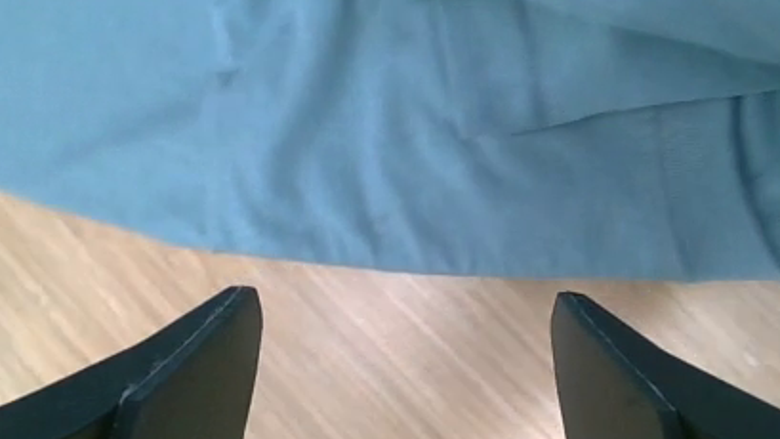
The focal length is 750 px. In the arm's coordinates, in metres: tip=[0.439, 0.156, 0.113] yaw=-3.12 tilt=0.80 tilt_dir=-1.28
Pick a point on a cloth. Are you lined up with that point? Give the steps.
Cloth: pixel (405, 14)
Spot straight below the gripper: (485, 243)
Gap right in the picture: about -0.027 m
Gap up in the picture: about 0.074 m
Picture right, in the arm's axes = (cos(yaw), sin(yaw)) = (cos(-3.12), sin(-3.12)) = (-1.000, -0.022)
Picture up, in the arm's axes = (-sin(yaw), cos(yaw)) = (0.022, -1.000)
Move = gap right * picture right + gap up * picture up = -0.027 * (-1.000, -0.022) + 0.074 * (0.022, -1.000) = (0.029, -0.073) m
New position = tip + move = (0.439, 0.156) + (0.029, -0.073) = (0.468, 0.083) m
Length of the move = sqrt(0.029^2 + (-0.073)^2) = 0.079 m
Lined up (within 0.02 m)? 0.079 >= 0.02, so no
